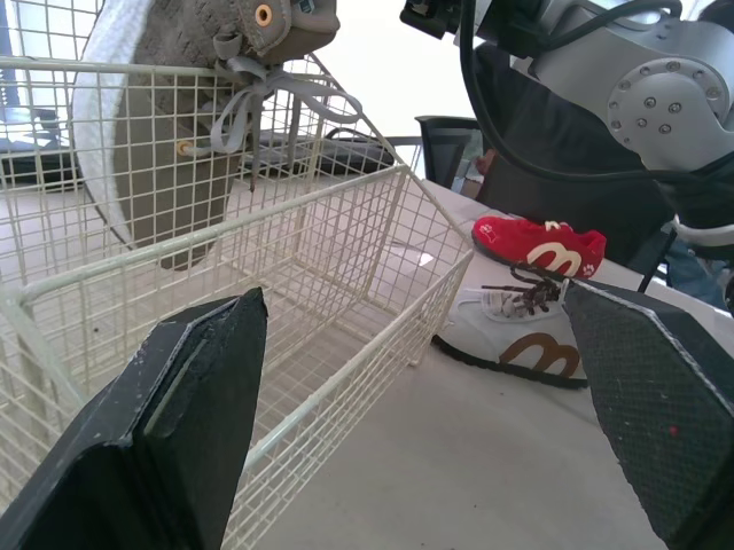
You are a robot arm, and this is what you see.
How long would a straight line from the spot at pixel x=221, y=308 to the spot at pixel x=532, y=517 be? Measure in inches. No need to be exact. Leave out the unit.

10

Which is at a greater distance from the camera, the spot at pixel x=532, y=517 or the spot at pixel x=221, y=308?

spot at pixel x=532, y=517

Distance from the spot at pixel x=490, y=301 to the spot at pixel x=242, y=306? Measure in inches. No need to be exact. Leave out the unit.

13

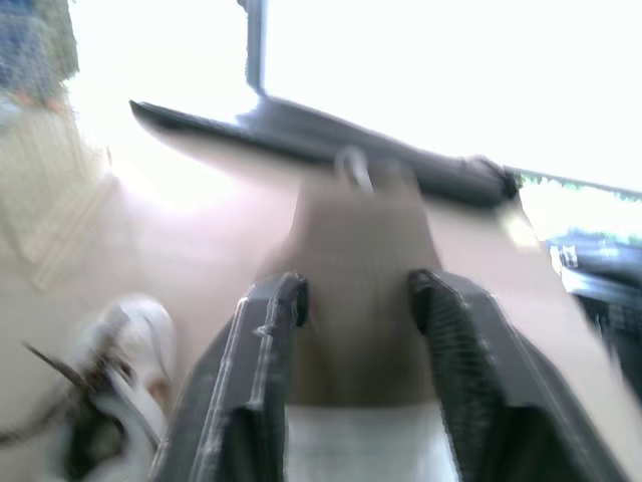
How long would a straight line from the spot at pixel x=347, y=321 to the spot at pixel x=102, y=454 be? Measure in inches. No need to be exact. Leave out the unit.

7

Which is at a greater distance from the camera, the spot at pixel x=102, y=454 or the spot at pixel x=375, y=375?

spot at pixel x=102, y=454

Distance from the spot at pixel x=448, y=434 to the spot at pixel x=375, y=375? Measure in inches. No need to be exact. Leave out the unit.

1

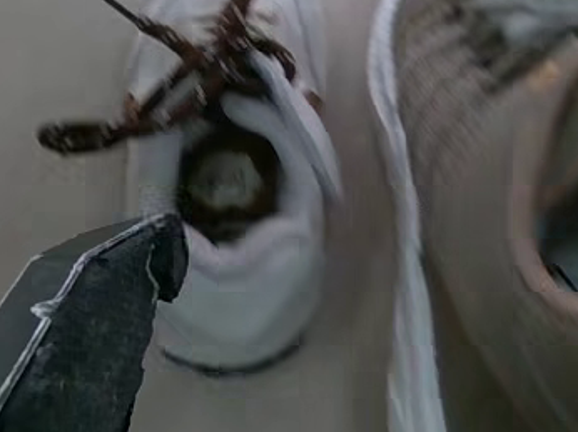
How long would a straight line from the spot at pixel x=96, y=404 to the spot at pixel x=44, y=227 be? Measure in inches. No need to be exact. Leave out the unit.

6

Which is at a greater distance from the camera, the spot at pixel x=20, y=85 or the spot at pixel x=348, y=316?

spot at pixel x=20, y=85

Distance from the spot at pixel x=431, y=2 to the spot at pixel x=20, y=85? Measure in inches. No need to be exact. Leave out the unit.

6

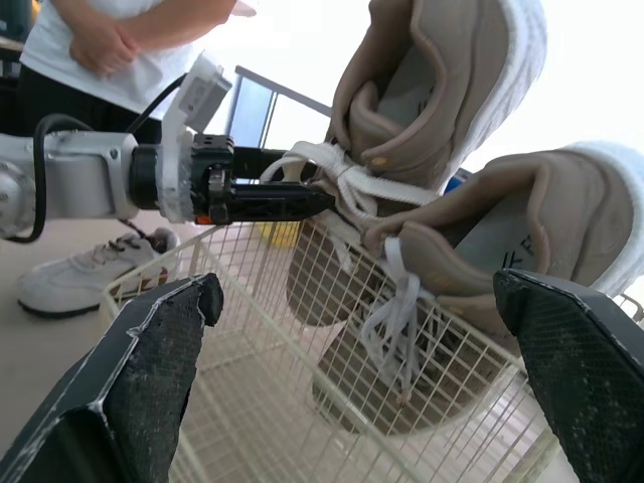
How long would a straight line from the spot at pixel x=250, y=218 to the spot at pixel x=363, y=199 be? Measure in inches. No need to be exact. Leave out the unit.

3

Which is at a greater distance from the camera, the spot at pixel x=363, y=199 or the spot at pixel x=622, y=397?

spot at pixel x=363, y=199

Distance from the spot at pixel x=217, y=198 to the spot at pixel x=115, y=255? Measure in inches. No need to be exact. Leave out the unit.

8

